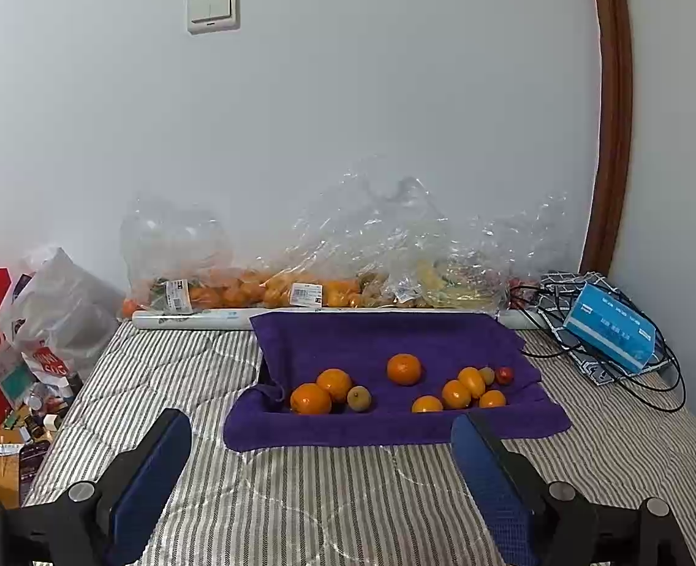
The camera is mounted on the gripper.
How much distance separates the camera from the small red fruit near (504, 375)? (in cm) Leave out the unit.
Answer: 43.6
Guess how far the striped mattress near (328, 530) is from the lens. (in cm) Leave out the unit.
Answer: 27.4
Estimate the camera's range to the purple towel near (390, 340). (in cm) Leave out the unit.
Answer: 53.5
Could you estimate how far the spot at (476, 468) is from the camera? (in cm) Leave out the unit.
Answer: 9.2
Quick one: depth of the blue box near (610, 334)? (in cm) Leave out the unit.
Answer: 47.1
